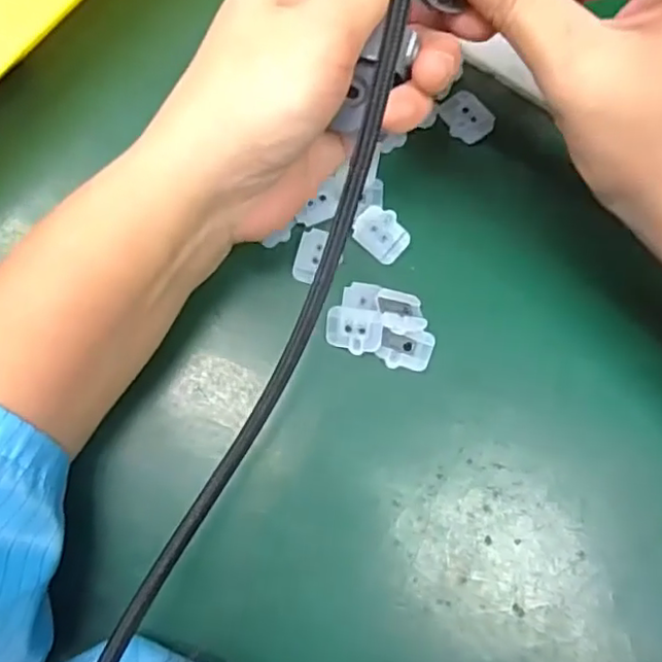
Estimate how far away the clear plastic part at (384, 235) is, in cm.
25.3
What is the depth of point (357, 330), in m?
0.24
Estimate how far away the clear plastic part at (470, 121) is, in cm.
26.2
